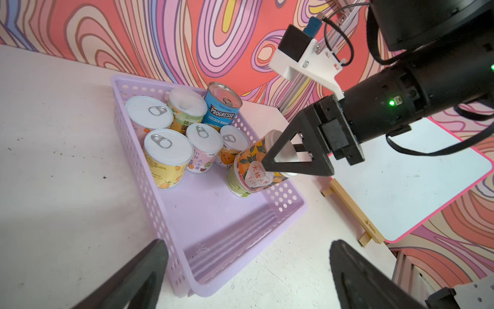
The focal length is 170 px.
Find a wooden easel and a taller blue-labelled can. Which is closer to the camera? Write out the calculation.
Wooden easel: pixel (371, 234), depth ≈ 47.0 cm
Taller blue-labelled can: pixel (223, 101), depth ≈ 37.2 cm
Compare the depths: 37.2 < 47.0
Closer to the camera: taller blue-labelled can
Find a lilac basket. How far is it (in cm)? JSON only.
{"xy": [217, 229], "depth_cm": 29.5}
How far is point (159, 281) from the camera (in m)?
0.09
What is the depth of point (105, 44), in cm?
40.4
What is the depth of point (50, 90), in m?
0.30
